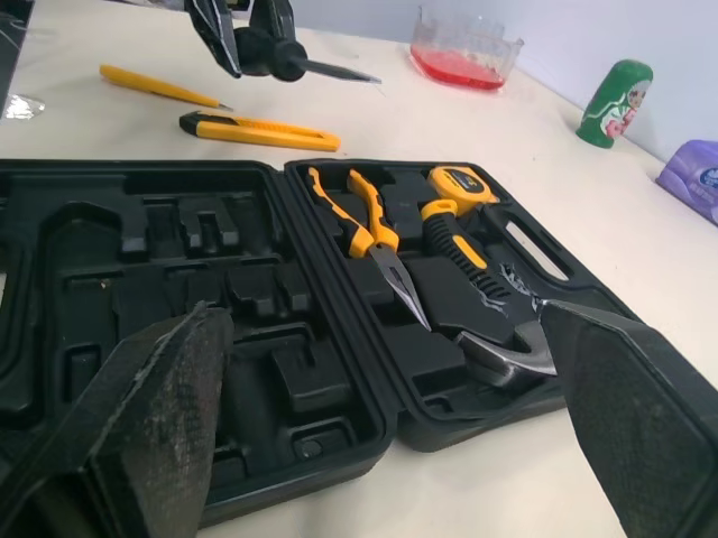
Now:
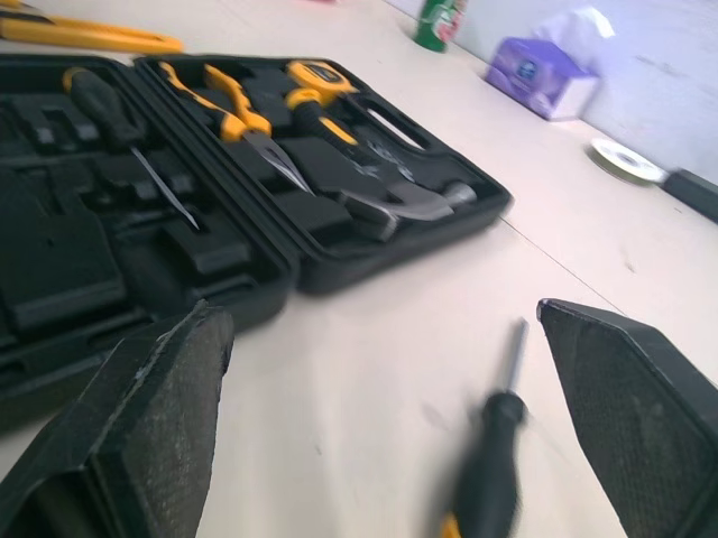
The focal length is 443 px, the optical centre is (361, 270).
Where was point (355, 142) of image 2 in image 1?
[485, 267]
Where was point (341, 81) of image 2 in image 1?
[482, 189]
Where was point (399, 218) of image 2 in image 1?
[520, 369]
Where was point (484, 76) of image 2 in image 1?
[655, 178]
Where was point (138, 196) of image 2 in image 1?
[257, 312]
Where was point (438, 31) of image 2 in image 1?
[605, 127]
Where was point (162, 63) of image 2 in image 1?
[309, 168]
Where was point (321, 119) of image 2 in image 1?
[453, 236]
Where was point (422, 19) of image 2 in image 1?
[588, 114]
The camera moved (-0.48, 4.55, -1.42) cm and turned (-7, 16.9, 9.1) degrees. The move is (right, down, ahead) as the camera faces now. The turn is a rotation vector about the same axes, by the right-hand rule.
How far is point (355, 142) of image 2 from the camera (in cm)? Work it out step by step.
Match in image 1: (485, 267)
Lens distortion: small
Without the rotation = (485, 267) rotated by (7, -16.9, -9.1) degrees = (346, 205)
Disparity in y = 205 - 142 = 63 px
Pixels from centre = 205 - 270 = -65 px
Depth = (focal length · move down - pixels from centre · move ahead) / disparity = (443 · 4.55 - (-65) · (-1.42)) / 63 = (2015.65 - 92.3) / 63 = 1923.35 / 63 = 30.5 cm
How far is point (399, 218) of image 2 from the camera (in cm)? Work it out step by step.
Match in image 1: (520, 369)
Lens distortion: small
Without the rotation = (520, 369) rotated by (7, -16.9, -9.1) degrees = (390, 295)
Disparity in y = 295 - 218 = 77 px
Pixels from centre = 295 - 270 = 25 px
Depth = (focal length · move down - pixels from centre · move ahead) / disparity = (443 · 4.55 - 25 · (-1.42)) / 77 = (2015.65 - (-35.5)) / 77 = 2051.15 / 77 = 26.6 cm
